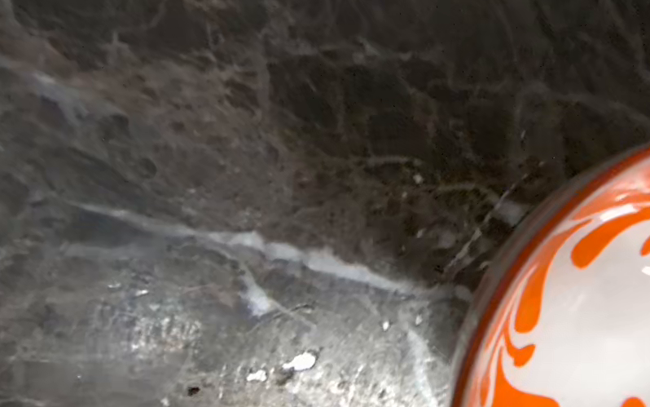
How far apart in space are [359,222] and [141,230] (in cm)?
5.3

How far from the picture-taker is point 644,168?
86mm

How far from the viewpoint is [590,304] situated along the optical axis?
0.440ft

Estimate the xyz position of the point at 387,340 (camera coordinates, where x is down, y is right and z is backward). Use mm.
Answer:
(36, 18, -154)

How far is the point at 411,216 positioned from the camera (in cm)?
14.8

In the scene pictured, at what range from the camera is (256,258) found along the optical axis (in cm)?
15.2

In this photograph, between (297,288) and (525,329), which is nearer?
(525,329)

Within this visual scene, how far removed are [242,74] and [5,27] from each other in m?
0.051

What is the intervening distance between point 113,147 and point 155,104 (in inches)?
0.55

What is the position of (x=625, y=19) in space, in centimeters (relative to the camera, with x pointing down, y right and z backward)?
(-4.7, 8.2, -13.6)

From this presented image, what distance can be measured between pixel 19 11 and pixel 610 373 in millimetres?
167

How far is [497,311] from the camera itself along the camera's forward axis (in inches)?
3.48

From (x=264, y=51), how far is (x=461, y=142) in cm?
5.4

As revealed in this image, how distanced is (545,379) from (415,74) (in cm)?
8.3

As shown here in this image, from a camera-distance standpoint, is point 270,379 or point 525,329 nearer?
point 525,329

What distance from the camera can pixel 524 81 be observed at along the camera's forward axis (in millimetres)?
140

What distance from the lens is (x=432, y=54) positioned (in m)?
0.141

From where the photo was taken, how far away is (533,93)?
14.1cm

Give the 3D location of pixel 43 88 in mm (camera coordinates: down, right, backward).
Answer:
(-25, -62, -148)

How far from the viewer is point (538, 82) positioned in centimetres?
14.0
